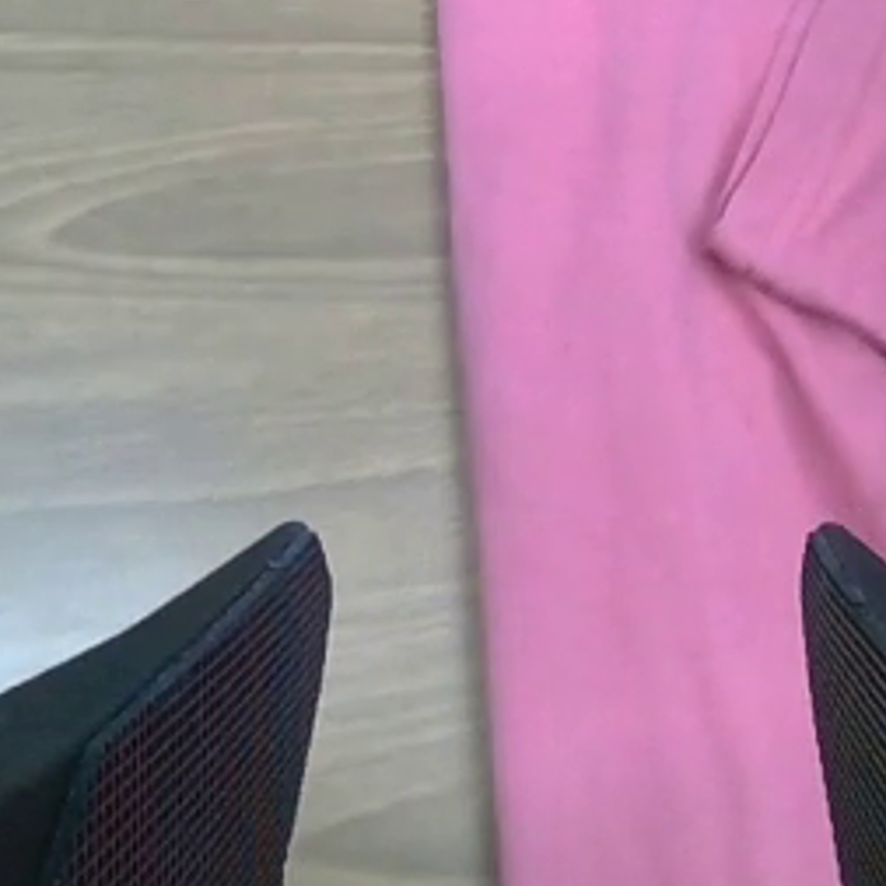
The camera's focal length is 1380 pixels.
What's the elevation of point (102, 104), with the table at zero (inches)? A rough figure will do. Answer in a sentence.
Its height is 0 inches.

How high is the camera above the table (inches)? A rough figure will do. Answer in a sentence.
It's 12 inches up.

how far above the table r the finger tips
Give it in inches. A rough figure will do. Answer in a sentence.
I'd estimate 7 inches.

